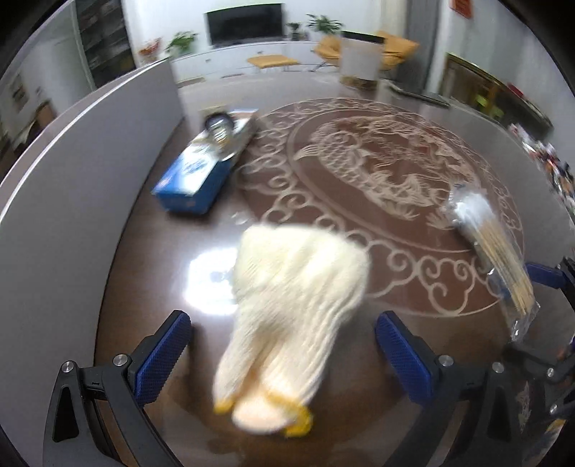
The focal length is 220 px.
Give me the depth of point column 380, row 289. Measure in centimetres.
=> Depth: 12.1 centimetres.
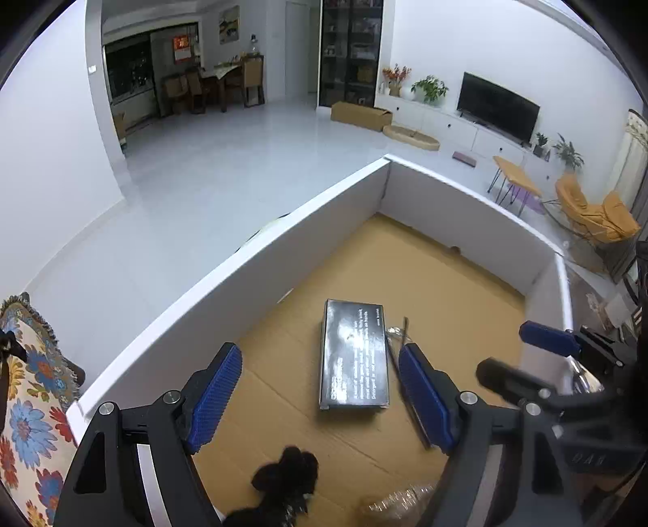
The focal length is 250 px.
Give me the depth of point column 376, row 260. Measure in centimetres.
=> Depth: 32.4 centimetres.
